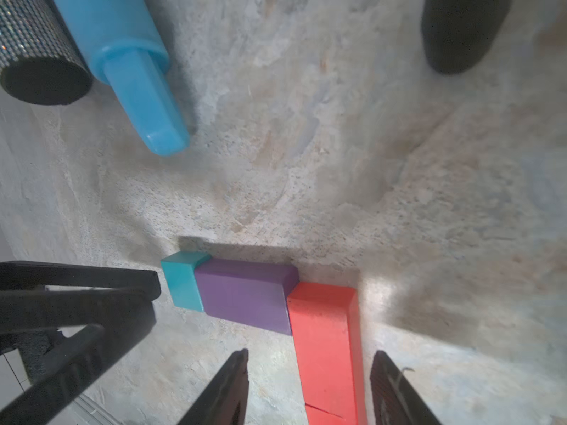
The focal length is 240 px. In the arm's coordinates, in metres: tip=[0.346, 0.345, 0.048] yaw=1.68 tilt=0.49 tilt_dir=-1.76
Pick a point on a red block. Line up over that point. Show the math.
Red block: at (323, 324)
Where the gripper would land: (323, 336)
Gap right in the picture: about 0.000 m
Gap up in the picture: about 0.006 m
Picture right, in the arm's axes = (cos(yaw), sin(yaw)) = (cos(1.68), sin(1.68)) = (-0.109, 0.994)
Picture up, in the arm's axes = (-sin(yaw), cos(yaw)) = (-0.994, -0.109)
Move = gap right * picture right + gap up * picture up = 0.000 * (-0.109, 0.994) + 0.006 * (-0.994, -0.109) = (-0.006, -0.001) m
New position = tip + move = (0.346, 0.345) + (-0.006, -0.001) = (0.340, 0.344) m
Distance to move = sqrt((-0.006)^2 + (-0.001)^2) = 0.006 m
Already lined up (within 0.02 m)? 0.006 < 0.02, so yes
